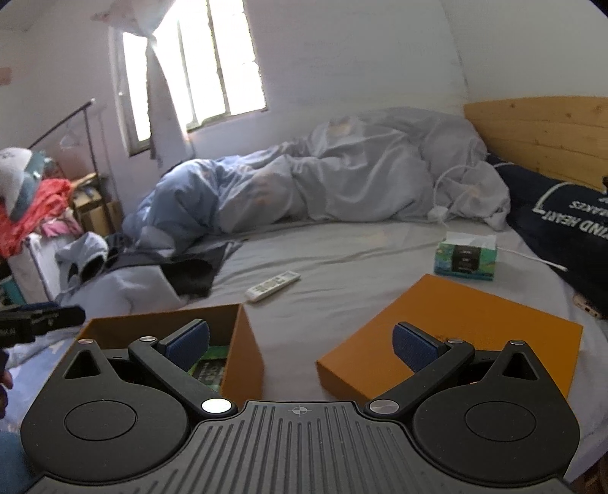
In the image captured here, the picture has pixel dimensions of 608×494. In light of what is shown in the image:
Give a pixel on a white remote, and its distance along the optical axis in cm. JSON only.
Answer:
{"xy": [272, 285], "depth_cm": 55.7}

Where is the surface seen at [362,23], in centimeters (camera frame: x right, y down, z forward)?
(28.8, -109.7, 100.4)

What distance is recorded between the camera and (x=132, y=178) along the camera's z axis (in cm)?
136.5

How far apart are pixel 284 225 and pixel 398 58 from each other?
990mm

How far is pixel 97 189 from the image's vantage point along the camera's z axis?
4.184 feet

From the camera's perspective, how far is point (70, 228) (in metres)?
1.011

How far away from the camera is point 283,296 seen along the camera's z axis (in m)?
0.533

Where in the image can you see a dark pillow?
(562, 228)

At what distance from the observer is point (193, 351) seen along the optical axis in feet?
0.362

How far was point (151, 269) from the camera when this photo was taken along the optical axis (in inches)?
22.98

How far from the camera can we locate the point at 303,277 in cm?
58.3

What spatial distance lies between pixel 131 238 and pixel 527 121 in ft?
5.494

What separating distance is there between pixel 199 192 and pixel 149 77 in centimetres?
83.8

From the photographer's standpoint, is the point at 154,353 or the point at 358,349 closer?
the point at 154,353

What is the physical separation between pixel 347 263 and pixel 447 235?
0.722 feet

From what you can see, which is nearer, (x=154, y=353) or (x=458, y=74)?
(x=154, y=353)

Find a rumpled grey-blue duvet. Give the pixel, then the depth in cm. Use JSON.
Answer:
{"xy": [342, 182], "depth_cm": 86.1}

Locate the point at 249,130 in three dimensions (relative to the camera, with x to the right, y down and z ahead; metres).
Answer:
(-0.250, -0.592, 1.260)

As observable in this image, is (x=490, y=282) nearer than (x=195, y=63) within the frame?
Yes

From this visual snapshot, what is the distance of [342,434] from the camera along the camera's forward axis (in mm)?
48
